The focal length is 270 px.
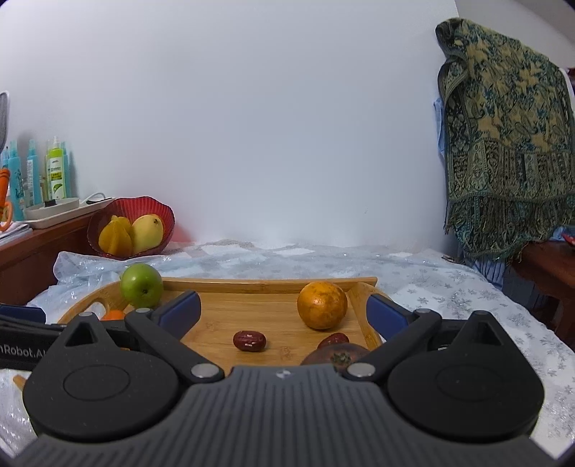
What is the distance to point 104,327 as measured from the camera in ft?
0.22

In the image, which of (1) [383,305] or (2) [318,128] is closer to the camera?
(1) [383,305]

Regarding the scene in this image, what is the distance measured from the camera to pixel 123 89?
603mm

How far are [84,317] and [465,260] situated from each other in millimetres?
661

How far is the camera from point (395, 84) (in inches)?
22.67

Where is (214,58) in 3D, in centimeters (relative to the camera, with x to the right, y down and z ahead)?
(-18.4, -44.9, 58.0)

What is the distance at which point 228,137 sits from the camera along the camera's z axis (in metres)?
0.64

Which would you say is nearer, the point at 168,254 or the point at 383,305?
the point at 383,305

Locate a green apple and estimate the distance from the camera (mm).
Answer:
(141, 285), 287 mm

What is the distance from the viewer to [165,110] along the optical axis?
2.035ft

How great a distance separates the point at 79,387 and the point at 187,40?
79.5cm

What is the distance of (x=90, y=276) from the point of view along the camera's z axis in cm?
38.7

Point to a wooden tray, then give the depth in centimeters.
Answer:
[266, 286], 35.1 centimeters

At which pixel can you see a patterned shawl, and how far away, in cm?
(503,143), 48.1 cm

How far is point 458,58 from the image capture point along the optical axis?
48.8 centimetres

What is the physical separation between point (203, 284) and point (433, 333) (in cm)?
32.5

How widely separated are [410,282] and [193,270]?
0.37m

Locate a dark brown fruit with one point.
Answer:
(338, 354)

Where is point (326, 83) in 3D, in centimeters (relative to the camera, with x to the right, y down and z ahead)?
(10.4, -36.1, 59.0)

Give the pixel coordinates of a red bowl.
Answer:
(131,226)

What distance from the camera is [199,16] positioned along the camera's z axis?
543 mm

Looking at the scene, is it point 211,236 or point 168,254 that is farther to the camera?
point 211,236
